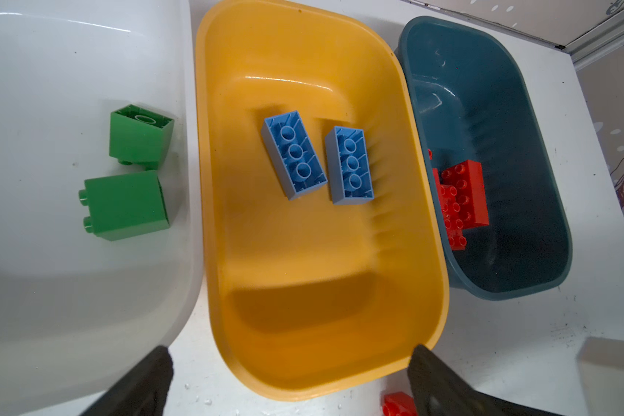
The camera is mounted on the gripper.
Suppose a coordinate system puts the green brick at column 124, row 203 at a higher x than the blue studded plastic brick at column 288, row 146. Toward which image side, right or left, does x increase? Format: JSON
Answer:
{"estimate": "left"}
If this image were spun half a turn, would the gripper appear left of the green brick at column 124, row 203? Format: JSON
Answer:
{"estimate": "yes"}
